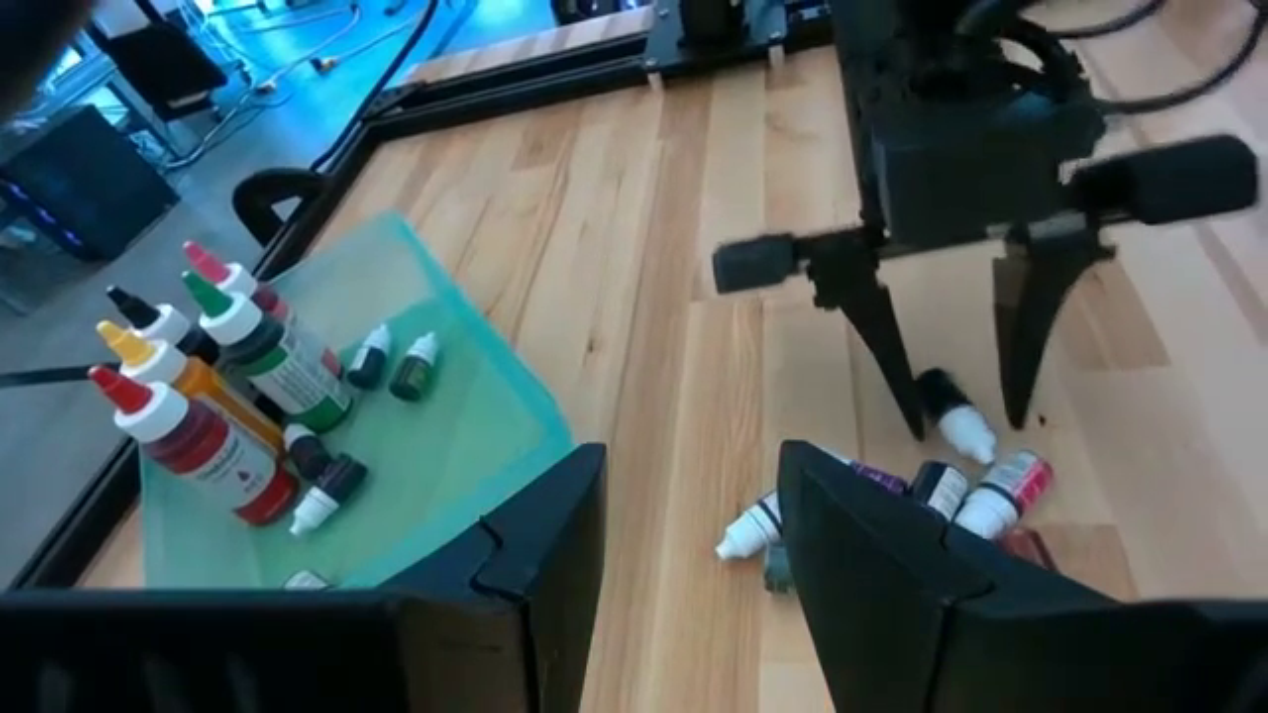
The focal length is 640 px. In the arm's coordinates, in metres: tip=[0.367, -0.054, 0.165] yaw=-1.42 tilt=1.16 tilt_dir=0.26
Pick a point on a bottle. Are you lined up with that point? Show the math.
Bottle: pixel (205, 448)
Spot straight below the gripper: below the picture
Error right in the picture ≈ -0.261 m
Error up in the picture ≈ 0.133 m
Picture right, in the arm's axes = (cos(yaw), sin(yaw)) = (cos(-1.42), sin(-1.42)) = (0.150, -0.989)
Picture up, in the arm's axes = (-sin(yaw), cos(yaw)) = (0.989, 0.150)
Move = error right × picture right + error up × picture up = -0.261 × (0.150, -0.989) + 0.133 × (0.989, 0.150) = (0.092, 0.278) m
New position = tip + move = (0.367, -0.054) + (0.092, 0.278) = (0.459, 0.224) m
Length of the move = √(0.092² + 0.278²) = 0.293 m
Lined up (within 0.02 m)? 0.293 ≥ 0.02, so no
